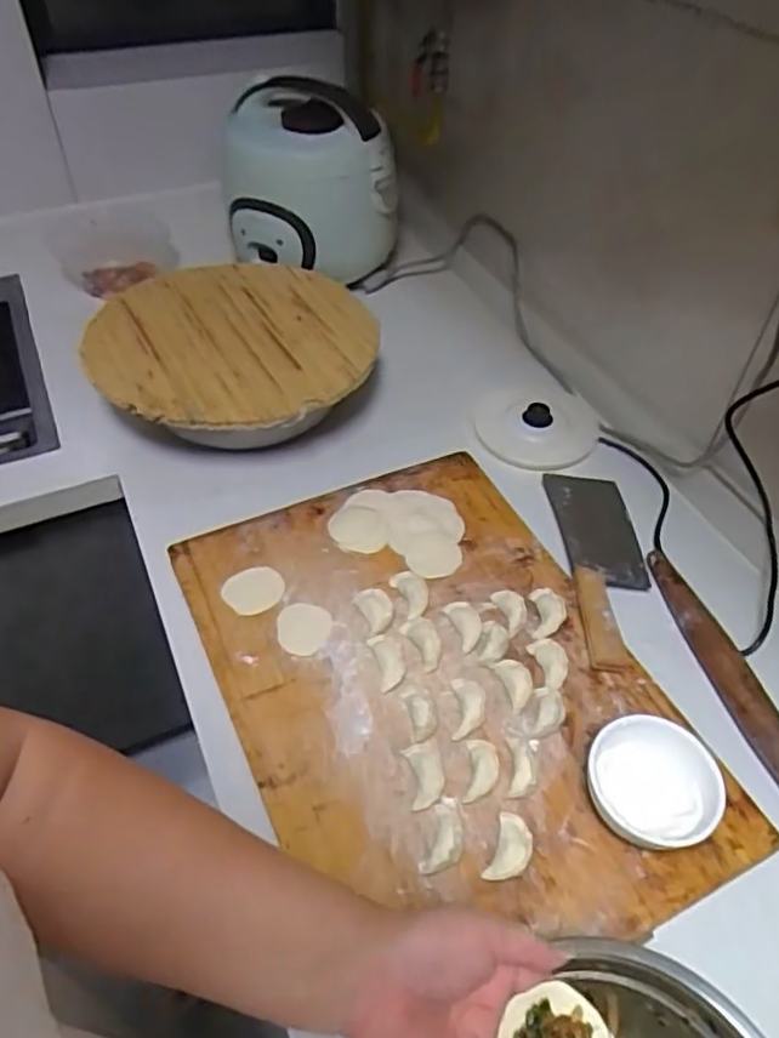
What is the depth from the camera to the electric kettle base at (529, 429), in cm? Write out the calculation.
Edges: (473, 427), (599, 433)
Actual span across the line of sight: about 15.5 cm
Span in pixels = sqrt((599 - 473)^2 + (433 - 427)^2) = 126 px
Focal length: about 730 px
Distance from the camera = focal length * actual span / span in pixels = 730 * 15.5 / 126 = 89.8 cm
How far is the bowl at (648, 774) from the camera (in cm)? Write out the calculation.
Edges: (587, 784), (725, 784)
Actual span across the line of sight: about 10.5 cm
Span in pixels = 725 - 587 = 138 px
Distance from the camera = focal length * actual span / span in pixels = 730 * 10.5 / 138 = 55.5 cm
